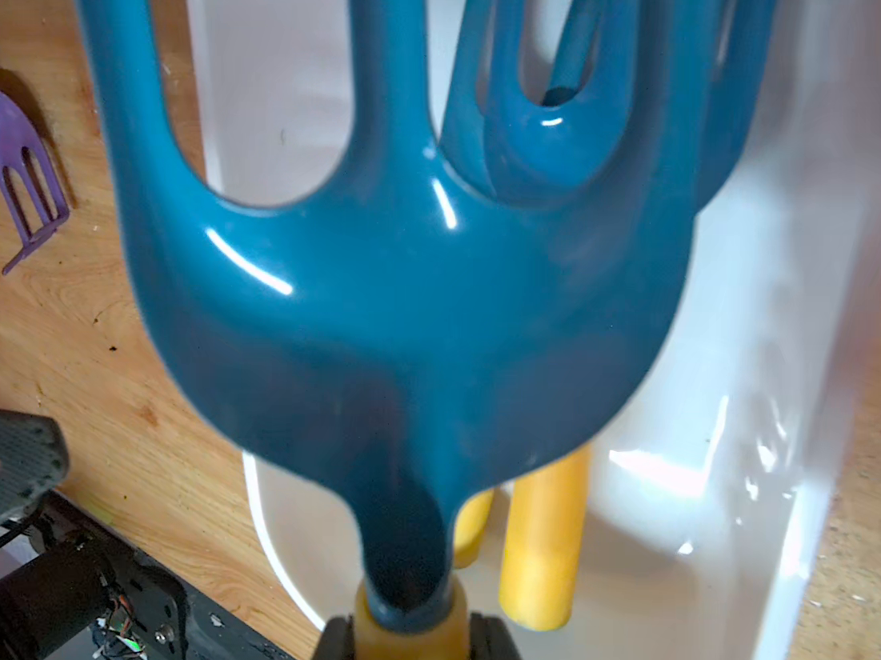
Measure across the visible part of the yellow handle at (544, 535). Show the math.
Actual size: about 2.4 cm
Edge pixels: (507, 530), (581, 540)
Size in pixels = sqrt((581 - 507)^2 + (540 - 530)^2) = 75 px
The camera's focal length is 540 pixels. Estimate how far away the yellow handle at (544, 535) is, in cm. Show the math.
Depth = focal length * actual size / size in pixels = 540 * 2.4 / 75 = 17.3 cm
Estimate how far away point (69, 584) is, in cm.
39.1
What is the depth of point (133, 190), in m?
0.070
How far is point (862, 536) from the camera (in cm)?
16.3
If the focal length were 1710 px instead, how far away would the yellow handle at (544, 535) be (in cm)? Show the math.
Depth = focal length * actual size / size in pixels = 1710 * 2.4 / 75 = 54.7 cm
